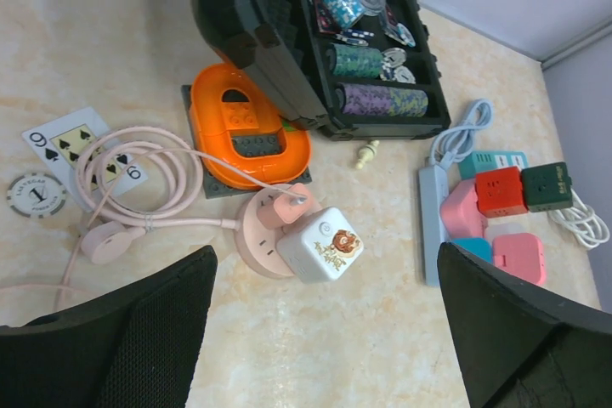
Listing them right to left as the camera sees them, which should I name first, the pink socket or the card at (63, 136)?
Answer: the pink socket
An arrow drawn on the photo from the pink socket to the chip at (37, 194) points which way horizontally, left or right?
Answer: left
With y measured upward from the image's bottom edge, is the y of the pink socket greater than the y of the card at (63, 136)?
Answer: no
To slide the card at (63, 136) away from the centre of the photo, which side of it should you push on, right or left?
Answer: right
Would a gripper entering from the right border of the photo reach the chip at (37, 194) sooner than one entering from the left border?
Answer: no
